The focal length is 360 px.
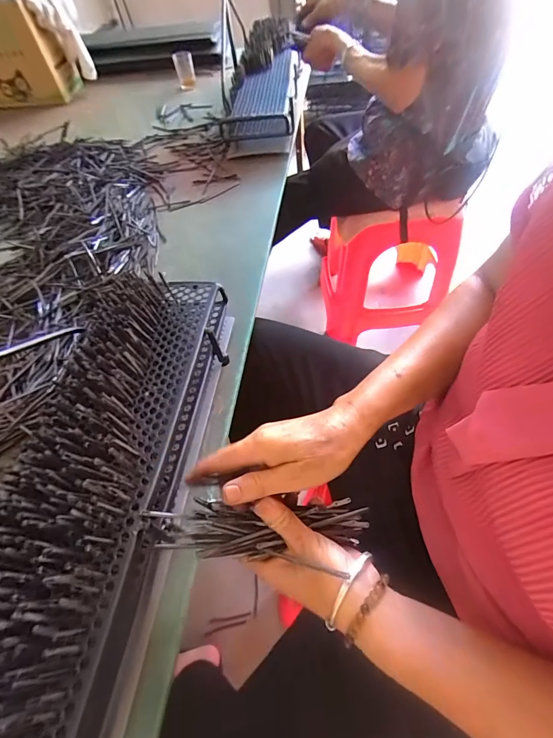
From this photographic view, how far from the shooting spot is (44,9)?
3.450 feet

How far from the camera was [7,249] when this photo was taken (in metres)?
0.71

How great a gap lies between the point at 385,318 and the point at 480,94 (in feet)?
1.87

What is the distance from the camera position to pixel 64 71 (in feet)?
3.77

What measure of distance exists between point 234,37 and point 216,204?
2.828 ft

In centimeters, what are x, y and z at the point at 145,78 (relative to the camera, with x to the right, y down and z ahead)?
(-42.9, -94.9, 117.8)

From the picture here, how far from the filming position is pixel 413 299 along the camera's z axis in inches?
56.03

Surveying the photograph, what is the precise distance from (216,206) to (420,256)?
0.94m

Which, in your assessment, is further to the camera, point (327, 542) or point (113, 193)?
point (113, 193)

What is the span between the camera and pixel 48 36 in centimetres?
109.6

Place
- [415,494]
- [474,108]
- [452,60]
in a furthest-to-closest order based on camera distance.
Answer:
[474,108] > [452,60] > [415,494]

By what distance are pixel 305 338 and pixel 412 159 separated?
0.53 m

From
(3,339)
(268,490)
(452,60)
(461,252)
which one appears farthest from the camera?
(461,252)

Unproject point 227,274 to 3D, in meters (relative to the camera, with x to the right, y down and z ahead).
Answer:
(-0.081, -0.158, 0.601)

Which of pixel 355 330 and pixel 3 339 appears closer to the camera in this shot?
pixel 3 339

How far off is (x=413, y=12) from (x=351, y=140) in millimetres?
306

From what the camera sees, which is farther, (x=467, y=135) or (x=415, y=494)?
(x=467, y=135)

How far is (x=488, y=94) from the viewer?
2.419ft

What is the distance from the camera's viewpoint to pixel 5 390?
50.1 centimetres

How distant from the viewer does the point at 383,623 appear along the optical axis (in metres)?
0.26

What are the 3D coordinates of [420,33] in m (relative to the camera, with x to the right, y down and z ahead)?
(0.252, -0.589, 0.633)

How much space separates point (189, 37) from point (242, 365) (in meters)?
1.35

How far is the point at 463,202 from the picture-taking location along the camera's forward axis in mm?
867
